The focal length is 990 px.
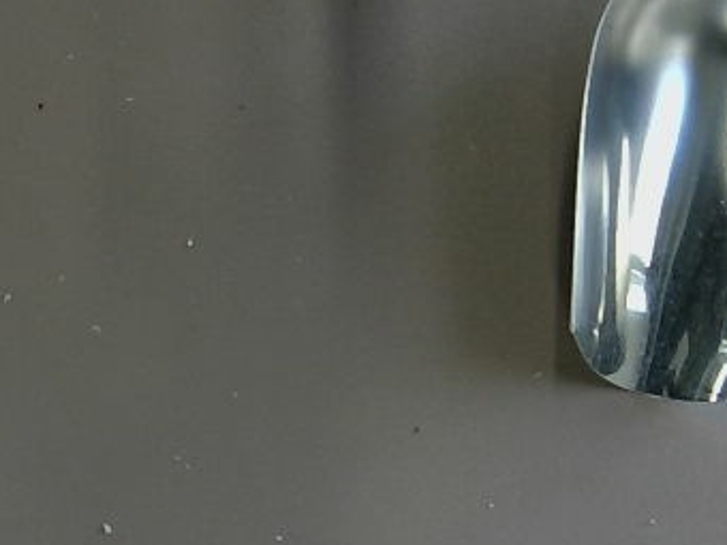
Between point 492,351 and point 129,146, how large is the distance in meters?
0.140

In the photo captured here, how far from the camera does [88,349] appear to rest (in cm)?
32.6

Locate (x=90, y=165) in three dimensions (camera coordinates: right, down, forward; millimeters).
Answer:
(-93, -37, 332)

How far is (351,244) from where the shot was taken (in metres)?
0.330

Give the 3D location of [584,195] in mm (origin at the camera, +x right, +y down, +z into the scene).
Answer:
(66, -23, 303)

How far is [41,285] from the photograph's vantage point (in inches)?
12.93

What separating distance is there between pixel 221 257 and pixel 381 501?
0.316 ft

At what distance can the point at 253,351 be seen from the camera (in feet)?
1.072

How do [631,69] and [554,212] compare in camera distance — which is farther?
[554,212]

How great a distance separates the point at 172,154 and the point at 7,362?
0.295 ft

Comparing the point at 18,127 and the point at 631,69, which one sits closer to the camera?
the point at 631,69

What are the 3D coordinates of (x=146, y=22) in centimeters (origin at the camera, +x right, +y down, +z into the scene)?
(-7.5, -8.6, 33.7)

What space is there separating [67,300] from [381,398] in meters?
0.111

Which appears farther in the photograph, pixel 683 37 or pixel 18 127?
pixel 18 127

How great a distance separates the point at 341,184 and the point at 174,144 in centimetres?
5.8

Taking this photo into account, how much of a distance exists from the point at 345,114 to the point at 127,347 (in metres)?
0.107

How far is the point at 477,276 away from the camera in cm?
33.0

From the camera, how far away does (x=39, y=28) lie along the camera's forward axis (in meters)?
0.337

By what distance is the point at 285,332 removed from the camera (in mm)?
327

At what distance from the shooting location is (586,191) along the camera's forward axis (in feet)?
0.993

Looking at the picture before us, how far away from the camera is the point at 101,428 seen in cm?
32.4
